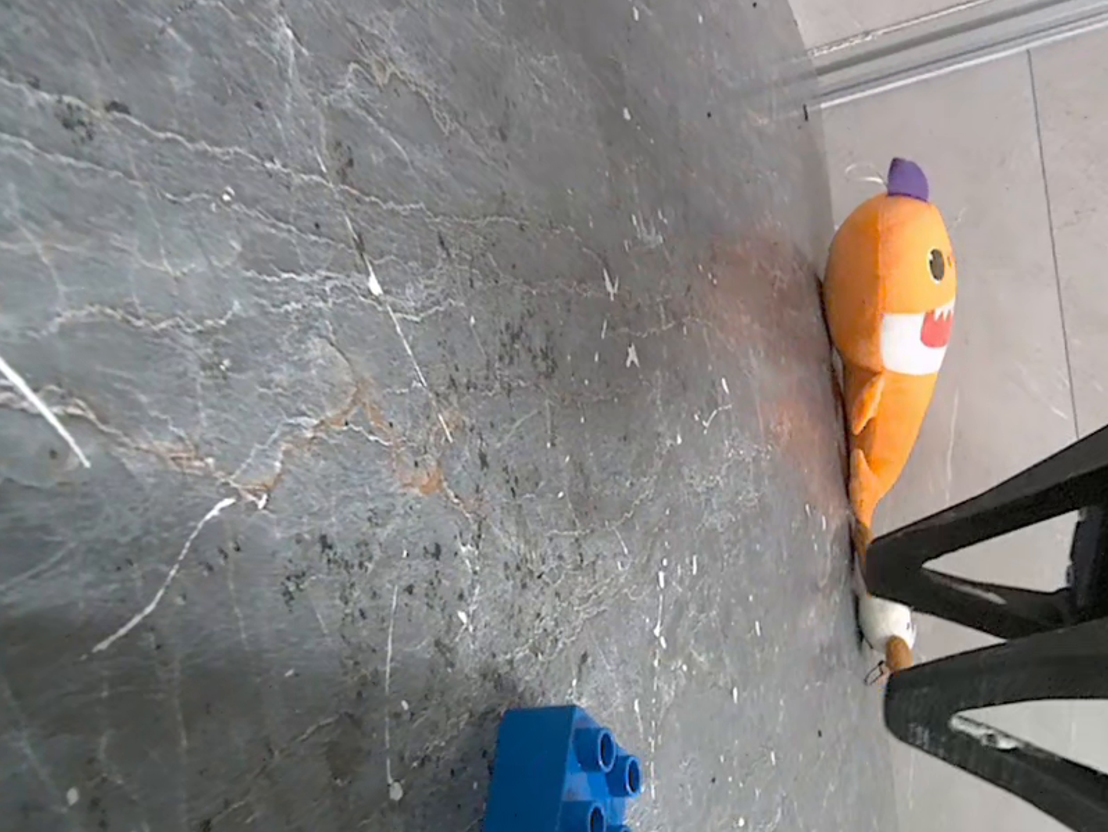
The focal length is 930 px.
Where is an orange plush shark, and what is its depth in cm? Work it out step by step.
Pixel: (894, 250)
Edges: (839, 353), (943, 353)
Span in the image = 943 - 839 = 104 px
Actual span ≈ 7.5 cm
Depth = focal length × actual span / span in the image = 930 × 7.5 / 104 = 67.1 cm
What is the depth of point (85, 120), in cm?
13.2
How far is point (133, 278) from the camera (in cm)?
13.7
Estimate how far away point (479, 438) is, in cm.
22.1
